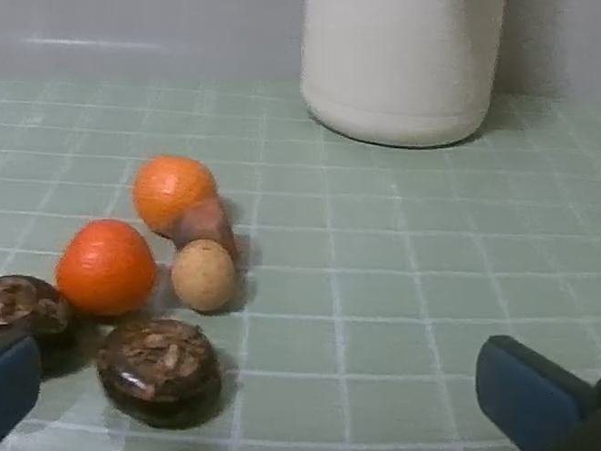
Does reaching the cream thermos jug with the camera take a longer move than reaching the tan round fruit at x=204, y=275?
Yes.
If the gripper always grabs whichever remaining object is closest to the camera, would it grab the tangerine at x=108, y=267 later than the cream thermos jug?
No.
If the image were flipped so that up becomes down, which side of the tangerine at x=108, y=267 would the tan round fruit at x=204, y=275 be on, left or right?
Right.
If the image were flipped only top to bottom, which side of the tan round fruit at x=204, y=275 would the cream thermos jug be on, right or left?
Right.
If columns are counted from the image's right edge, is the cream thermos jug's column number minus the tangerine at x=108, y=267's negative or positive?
Negative.
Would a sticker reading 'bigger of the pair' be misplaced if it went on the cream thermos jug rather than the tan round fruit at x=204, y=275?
No.
